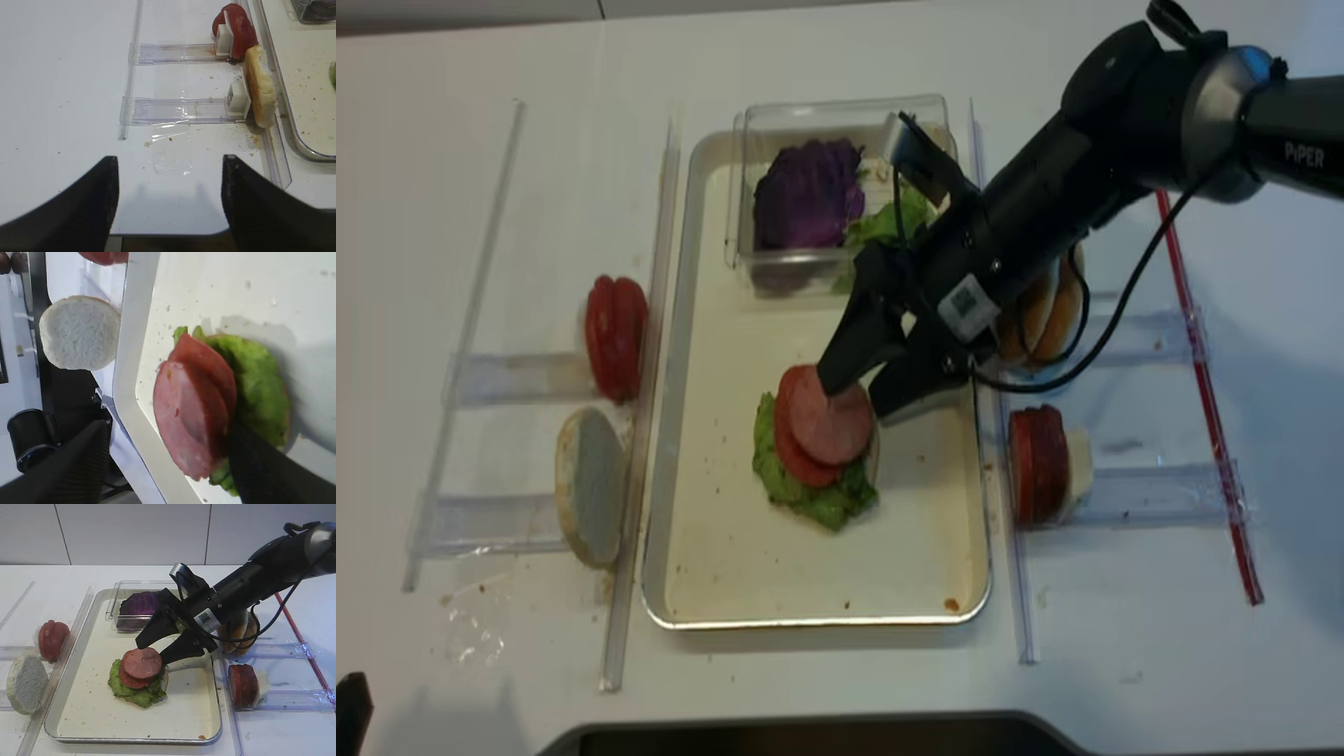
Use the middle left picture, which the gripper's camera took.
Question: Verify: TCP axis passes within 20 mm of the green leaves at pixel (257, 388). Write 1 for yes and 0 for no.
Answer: 0

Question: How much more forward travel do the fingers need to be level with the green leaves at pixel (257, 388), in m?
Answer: 0.013

